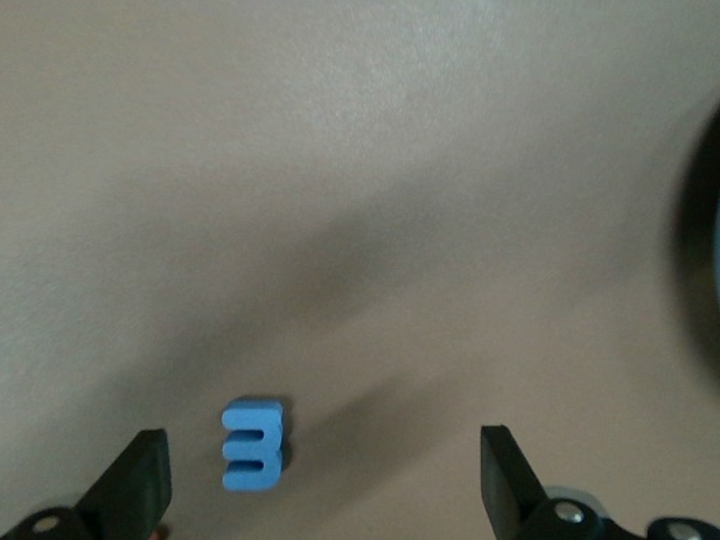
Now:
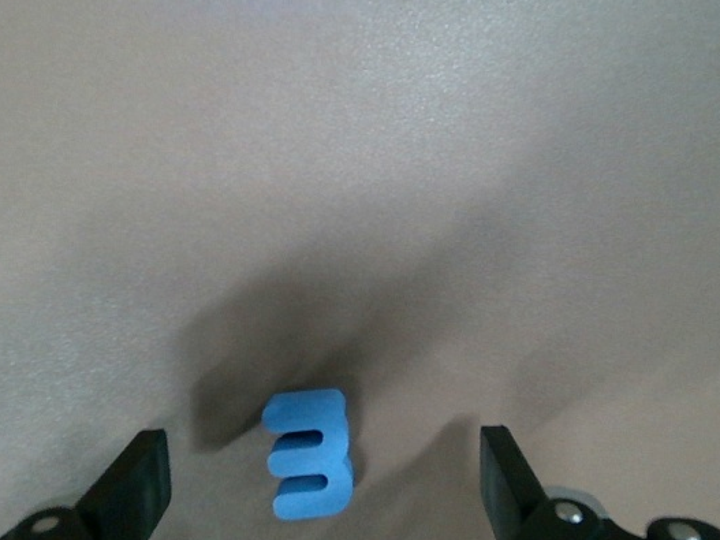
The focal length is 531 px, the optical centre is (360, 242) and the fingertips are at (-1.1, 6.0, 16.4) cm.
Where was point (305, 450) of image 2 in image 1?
[249, 443]
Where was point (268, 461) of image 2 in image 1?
[222, 448]
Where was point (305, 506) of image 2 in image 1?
[245, 482]
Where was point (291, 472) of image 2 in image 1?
[238, 457]
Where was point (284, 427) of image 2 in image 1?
[237, 425]
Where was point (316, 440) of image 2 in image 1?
[258, 437]
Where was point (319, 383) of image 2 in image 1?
[265, 397]
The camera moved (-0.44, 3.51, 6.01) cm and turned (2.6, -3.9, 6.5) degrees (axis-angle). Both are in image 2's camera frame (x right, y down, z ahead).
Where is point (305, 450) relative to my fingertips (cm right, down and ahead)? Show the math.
Match in image 1: (249, 443)
Lens distortion: small
With the camera's turn undone = (249, 443) rotated by (-2.6, 3.9, -6.5) degrees = (309, 478)
Disparity in y = 478 − 450 = 28 px
Pixels from centre = 478 − 242 = 236 px
Depth = (focal length × move down − pixels from centre × move ahead) ÷ disparity = (531 × 3.51 − 236 × 6.01) ÷ 28 = (1863.81 − 1418.36) ÷ 28 = 445.45 ÷ 28 = 15.9 cm
Right of the camera = (x − centre x) × depth ÷ focal length = (305 − 360) × 15.9 ÷ 531 = -1.6 cm
Down from the camera = (y − centre y) × depth ÷ focal length = (450 − 242) × 15.9 ÷ 531 = 6.2 cm
Offset = (right, down, depth) − fingertips = (-1.6, 6.2, 15.9) − (-1.1, 6.0, 16.4) = (-0.5, 0.2, -0.5) cm
Is that point where the fingertips would close? yes
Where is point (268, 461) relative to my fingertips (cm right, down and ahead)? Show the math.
Match in image 1: (222, 448)
Lens distortion: small
With the camera's turn undone = (222, 448) rotated by (-2.6, 3.9, -6.5) degrees = (283, 486)
Disparity in y = 486 − 461 = 25 px
Pixels from centre = 486 − 242 = 244 px
Depth = (focal length × move down − pixels from centre × move ahead) ÷ disparity = (531 × 3.51 − 244 × 6.01) ÷ 25 = (1863.81 − 1466.44) ÷ 25 = 397.37 ÷ 25 = 15.9 cm
Right of the camera = (x − centre x) × depth ÷ focal length = (268 − 360) × 15.9 ÷ 531 = -2.8 cm
Down from the camera = (y − centre y) × depth ÷ focal length = (461 − 242) × 15.9 ÷ 531 = 6.6 cm
Offset = (right, down, depth) − fingertips = (-2.8, 6.6, 15.9) − (-1.1, 6.0, 16.4) = (-1.7, 0.6, -0.5) cm
Is that point where the fingertips would close? yes
